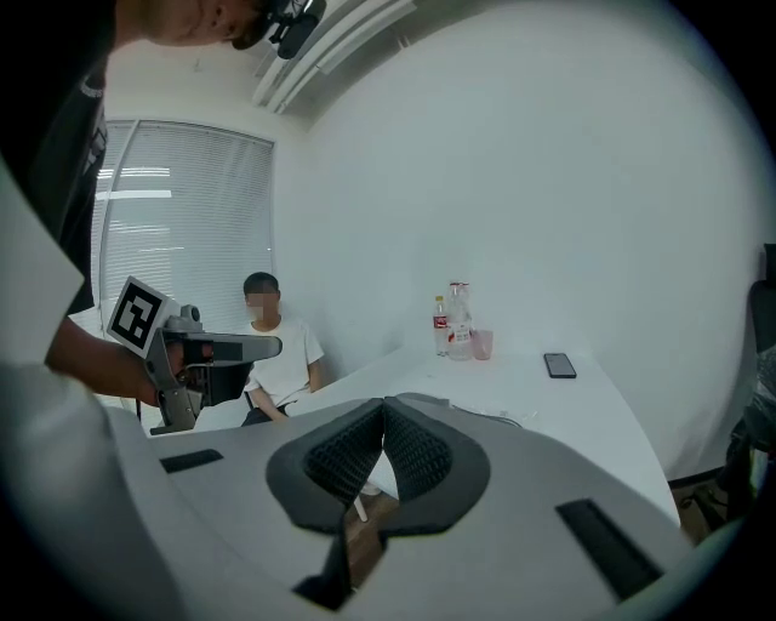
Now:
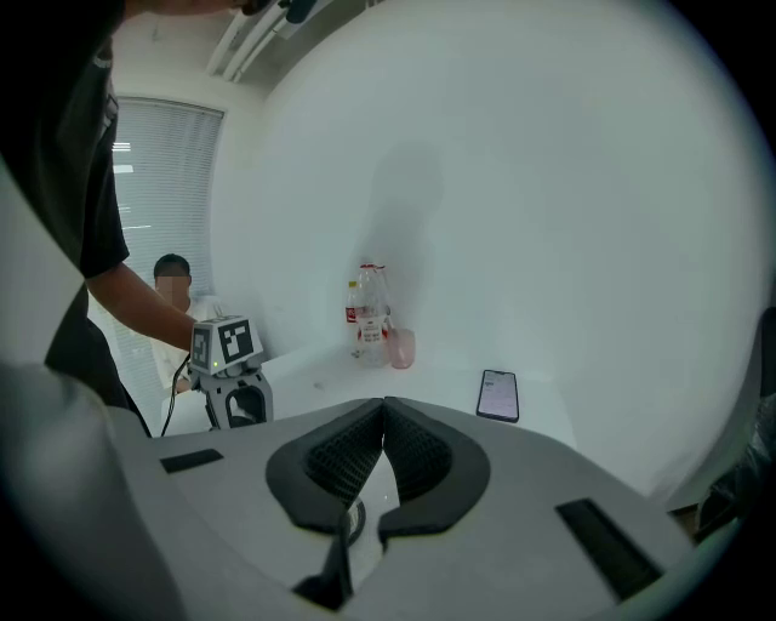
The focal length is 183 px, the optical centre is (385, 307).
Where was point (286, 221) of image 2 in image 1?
[364, 246]
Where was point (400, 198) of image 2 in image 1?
[477, 233]
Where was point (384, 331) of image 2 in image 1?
[470, 332]
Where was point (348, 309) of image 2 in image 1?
[437, 318]
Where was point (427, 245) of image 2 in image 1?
[500, 267]
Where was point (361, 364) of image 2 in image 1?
[451, 360]
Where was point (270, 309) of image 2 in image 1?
[342, 323]
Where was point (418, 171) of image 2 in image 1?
[490, 213]
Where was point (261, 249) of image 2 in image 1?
[332, 269]
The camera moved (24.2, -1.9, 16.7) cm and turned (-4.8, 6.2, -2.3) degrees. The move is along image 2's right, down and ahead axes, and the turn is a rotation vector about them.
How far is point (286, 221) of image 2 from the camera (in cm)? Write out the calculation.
In image 1: (364, 246)
Lens distortion: too large to triangulate
Depth by eye: about 70.8 cm
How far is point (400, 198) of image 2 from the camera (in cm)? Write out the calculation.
In image 1: (477, 233)
Lens distortion: too large to triangulate
Depth by eye: about 44.4 cm
